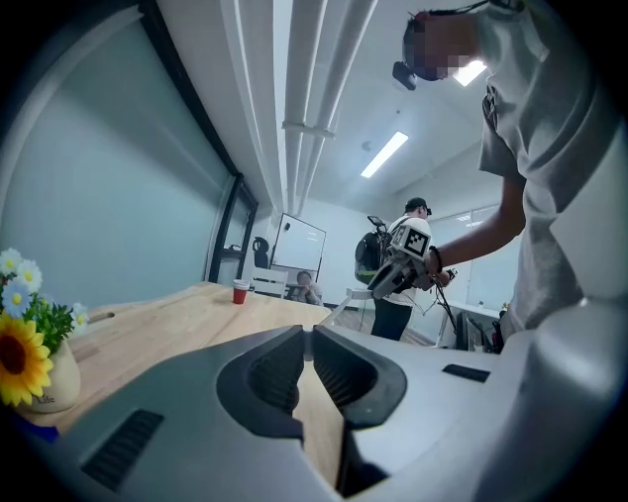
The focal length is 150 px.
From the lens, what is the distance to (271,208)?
2.42 m

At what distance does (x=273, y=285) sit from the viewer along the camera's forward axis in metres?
1.44

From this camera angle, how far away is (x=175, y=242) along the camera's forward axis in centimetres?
82.3

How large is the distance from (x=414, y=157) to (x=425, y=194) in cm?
100.3

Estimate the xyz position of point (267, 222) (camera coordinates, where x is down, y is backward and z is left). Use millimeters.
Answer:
(-483, -2404, 768)

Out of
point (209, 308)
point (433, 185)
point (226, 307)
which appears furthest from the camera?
point (433, 185)

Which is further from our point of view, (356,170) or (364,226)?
(364,226)

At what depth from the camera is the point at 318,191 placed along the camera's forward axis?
3.54 m

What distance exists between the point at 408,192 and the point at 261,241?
3.85m

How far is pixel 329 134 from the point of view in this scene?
38.20 inches

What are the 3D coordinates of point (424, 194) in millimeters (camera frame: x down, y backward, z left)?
(-1326, -2927, -2584)

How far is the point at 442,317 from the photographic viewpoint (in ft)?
7.22

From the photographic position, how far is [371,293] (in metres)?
0.33

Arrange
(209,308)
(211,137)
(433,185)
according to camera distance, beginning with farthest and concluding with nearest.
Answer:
(433,185), (211,137), (209,308)

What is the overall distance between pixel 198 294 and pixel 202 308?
0.15m

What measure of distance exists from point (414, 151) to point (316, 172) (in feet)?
7.13

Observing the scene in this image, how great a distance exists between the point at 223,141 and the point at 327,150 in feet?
7.31

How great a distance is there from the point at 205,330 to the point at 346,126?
9.503 ft

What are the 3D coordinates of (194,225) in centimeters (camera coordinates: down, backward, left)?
(-21.3, -101.2, 97.0)

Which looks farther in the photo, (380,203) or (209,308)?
(380,203)

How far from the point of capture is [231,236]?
5.958 feet

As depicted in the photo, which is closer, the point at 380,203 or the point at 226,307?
the point at 226,307

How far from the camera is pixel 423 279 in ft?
1.02
